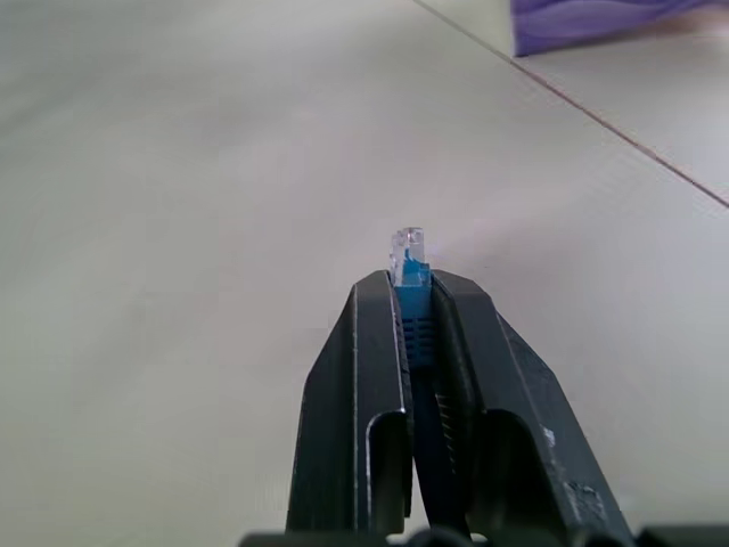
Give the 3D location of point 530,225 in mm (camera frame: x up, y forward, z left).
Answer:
(19, 182, -70)

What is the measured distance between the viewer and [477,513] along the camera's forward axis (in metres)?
0.062

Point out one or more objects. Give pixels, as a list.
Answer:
- blue Ethernet cable (412,331)

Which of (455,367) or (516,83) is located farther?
(516,83)

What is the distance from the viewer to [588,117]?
0.216 meters

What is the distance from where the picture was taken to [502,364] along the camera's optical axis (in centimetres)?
6.4

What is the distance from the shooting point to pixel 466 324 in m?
0.070

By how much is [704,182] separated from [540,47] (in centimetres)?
11.7

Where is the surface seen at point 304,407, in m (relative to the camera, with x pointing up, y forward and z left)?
(-0.019, 0.064, 0.008)

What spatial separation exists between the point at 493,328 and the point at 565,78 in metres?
0.218

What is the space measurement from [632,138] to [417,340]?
7.36 inches

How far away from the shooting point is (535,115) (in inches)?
8.74

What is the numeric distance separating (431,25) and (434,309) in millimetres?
261

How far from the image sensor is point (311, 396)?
0.064 m

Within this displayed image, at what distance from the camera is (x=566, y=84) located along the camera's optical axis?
231 millimetres

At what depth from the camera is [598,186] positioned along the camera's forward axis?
19.2cm

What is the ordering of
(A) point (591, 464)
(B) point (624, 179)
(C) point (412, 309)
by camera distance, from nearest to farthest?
(A) point (591, 464), (C) point (412, 309), (B) point (624, 179)
